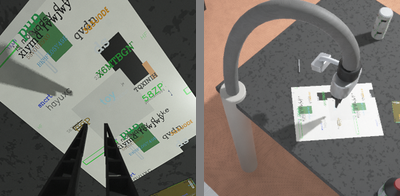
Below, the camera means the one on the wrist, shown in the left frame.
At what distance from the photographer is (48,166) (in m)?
0.26

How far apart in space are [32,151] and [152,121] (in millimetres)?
197

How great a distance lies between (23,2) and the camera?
0.17m

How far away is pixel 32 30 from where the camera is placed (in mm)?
180

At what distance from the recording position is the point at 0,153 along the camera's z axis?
0.25 meters

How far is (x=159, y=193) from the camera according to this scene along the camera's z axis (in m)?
0.27

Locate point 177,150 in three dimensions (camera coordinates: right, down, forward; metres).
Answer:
(0.129, 0.085, 0.234)

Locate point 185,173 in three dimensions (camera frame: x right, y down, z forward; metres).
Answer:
(0.152, 0.132, 0.252)

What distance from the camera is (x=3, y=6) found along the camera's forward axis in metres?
0.17

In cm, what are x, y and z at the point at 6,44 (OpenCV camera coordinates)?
(-11.2, -6.6, 18.7)

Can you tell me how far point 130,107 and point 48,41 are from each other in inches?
5.40

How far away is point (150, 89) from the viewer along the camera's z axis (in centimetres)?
19.9

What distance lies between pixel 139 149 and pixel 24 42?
0.734 feet

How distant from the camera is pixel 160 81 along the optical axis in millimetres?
195

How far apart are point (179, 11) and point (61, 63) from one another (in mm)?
151

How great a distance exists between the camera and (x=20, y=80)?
0.666 feet

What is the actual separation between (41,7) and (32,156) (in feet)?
0.72
